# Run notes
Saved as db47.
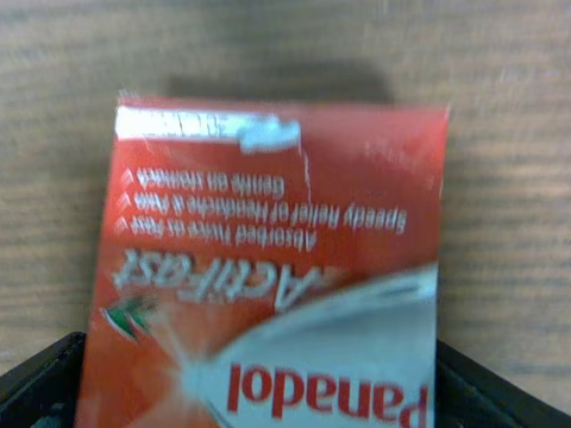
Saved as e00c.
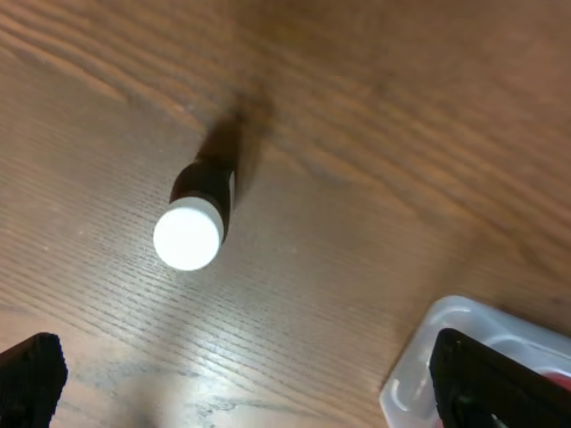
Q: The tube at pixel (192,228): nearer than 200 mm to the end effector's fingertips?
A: yes
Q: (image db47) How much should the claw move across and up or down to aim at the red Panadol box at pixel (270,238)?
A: right by 7 mm, up by 35 mm
